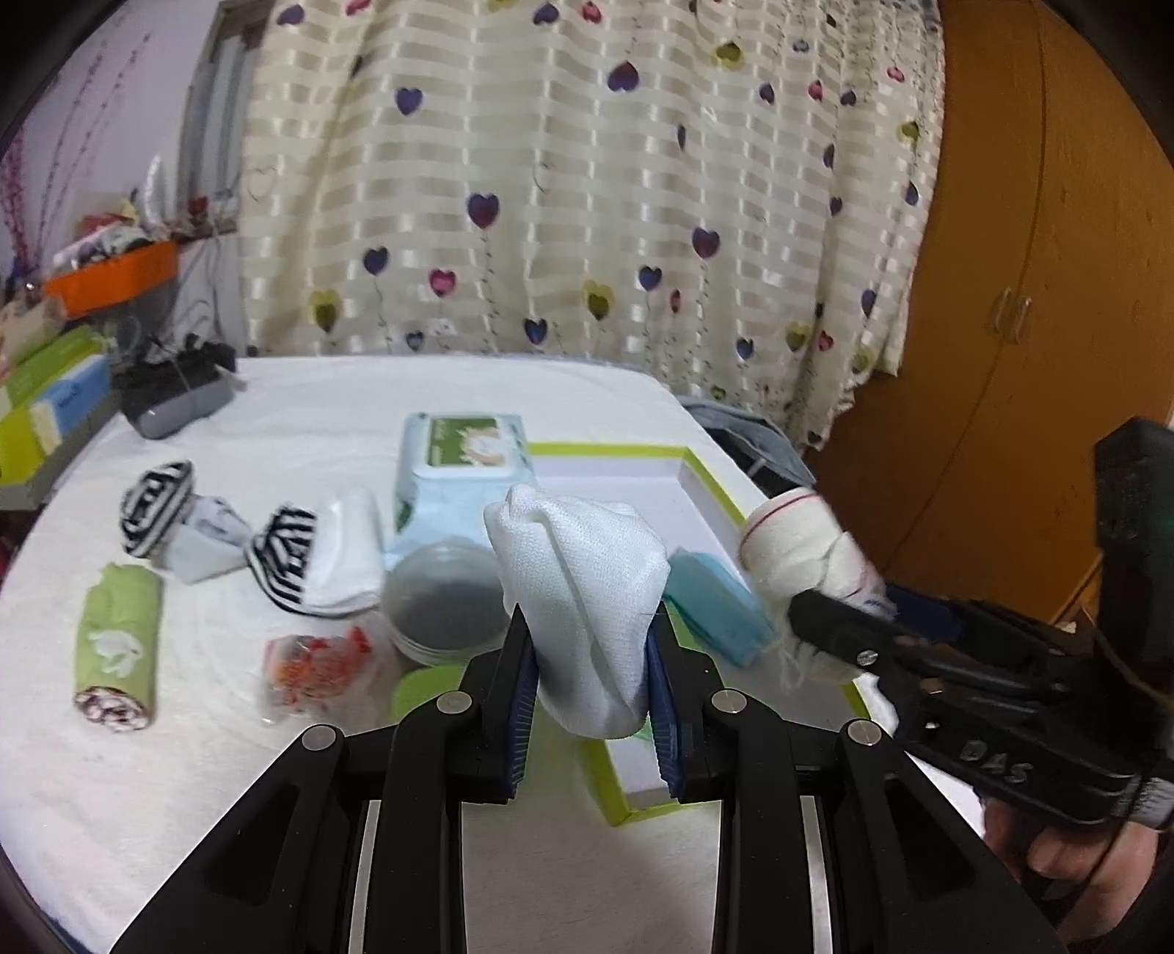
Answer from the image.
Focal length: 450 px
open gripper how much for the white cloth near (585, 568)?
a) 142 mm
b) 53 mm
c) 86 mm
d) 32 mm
d)
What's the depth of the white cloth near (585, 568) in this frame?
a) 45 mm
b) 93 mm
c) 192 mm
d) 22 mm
b)
